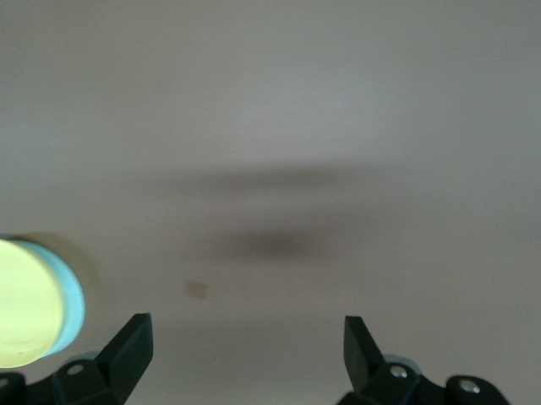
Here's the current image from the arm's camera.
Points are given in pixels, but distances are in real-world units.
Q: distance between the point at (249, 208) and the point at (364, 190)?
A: Approximately 14.8cm.
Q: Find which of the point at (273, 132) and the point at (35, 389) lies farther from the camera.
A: The point at (273, 132) is the farther one.
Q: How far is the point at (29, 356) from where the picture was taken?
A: Its depth is about 44.1cm.
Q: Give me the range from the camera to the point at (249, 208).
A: 42.6cm, roughly.
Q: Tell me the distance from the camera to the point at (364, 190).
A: It's about 41.2cm away.
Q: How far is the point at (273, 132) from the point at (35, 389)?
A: It comes to 34.6cm.
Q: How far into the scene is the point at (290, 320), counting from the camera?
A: It's 45.0cm away.
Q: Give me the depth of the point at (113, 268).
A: 45.4cm or so.
